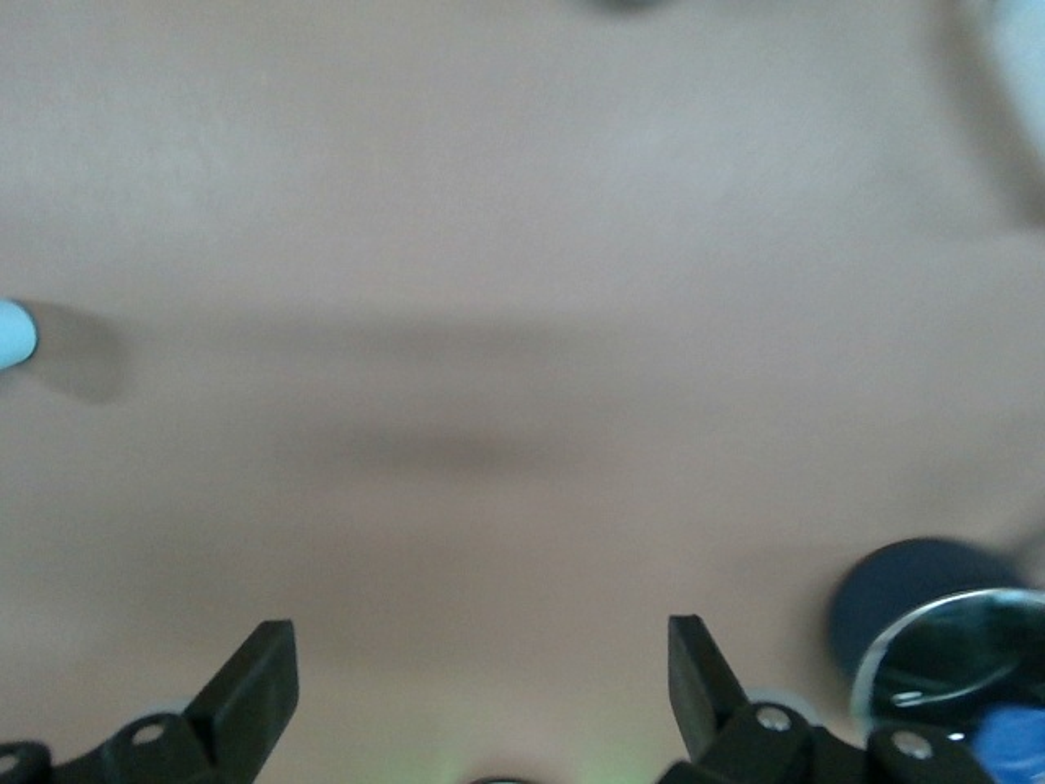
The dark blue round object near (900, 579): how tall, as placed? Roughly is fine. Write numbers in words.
Seventy-one millimetres
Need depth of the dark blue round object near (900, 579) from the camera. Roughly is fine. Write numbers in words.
Four hundred sixty-seven millimetres
